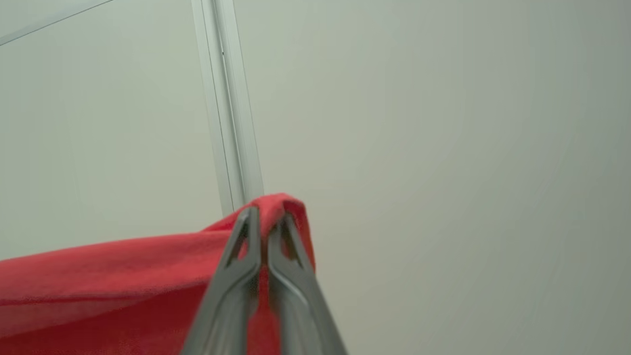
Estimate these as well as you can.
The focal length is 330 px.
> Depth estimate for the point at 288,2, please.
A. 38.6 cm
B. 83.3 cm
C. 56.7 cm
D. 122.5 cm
C
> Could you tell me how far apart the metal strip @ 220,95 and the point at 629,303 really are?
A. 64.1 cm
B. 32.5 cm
A
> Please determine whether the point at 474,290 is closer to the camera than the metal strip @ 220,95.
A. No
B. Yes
B
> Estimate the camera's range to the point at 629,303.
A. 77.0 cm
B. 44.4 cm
B
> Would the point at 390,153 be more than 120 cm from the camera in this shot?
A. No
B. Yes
A
